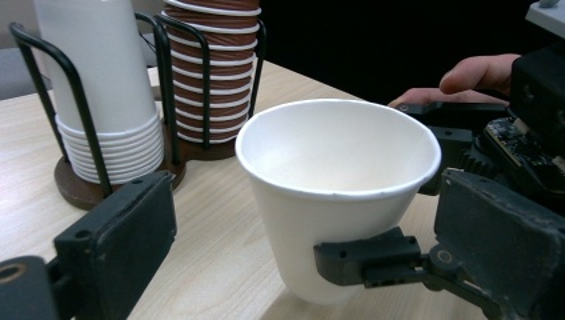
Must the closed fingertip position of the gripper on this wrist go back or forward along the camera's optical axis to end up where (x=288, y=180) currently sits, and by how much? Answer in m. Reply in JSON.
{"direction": "forward", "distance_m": 0.047}

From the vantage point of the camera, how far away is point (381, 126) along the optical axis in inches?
5.88

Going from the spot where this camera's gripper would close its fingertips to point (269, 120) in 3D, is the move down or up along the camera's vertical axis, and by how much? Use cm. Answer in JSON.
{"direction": "up", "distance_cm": 2.8}

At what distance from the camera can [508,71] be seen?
153 millimetres

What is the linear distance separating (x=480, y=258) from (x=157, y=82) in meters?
0.457

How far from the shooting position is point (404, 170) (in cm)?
14.0

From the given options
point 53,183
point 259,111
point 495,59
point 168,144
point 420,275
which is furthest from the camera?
point 259,111

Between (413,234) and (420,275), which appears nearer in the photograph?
(420,275)

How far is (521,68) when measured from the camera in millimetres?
129

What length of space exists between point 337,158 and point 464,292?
0.278 feet

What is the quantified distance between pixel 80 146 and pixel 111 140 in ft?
0.076

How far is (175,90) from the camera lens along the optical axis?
0.276 metres

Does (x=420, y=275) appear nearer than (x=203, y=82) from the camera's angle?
Yes

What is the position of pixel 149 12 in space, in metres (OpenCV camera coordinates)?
(-0.715, -0.798, 1.552)

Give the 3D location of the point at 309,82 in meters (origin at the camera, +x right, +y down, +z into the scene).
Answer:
(0.050, -0.141, 0.522)

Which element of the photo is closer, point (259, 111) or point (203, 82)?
point (203, 82)

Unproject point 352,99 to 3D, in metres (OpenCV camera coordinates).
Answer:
(0.118, -0.102, 0.486)

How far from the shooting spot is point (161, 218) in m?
0.079

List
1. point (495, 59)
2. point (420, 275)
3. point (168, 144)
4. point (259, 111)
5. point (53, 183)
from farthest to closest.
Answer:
point (259, 111) → point (168, 144) → point (53, 183) → point (495, 59) → point (420, 275)

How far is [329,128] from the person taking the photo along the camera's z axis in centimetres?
16.0

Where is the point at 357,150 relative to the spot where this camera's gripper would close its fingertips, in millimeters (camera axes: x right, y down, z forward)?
(32, -13, 46)

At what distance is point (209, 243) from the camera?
0.225 m

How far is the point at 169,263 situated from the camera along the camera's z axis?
0.206 meters

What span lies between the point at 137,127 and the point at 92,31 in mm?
72

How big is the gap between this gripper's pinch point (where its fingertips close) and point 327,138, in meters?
0.055

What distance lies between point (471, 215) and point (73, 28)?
223mm

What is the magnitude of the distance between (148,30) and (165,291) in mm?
1752
